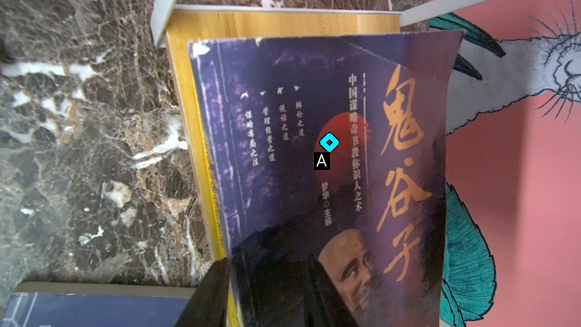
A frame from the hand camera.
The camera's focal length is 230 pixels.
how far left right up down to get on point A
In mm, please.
right by 33 and up by 37
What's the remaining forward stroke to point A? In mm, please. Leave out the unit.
37
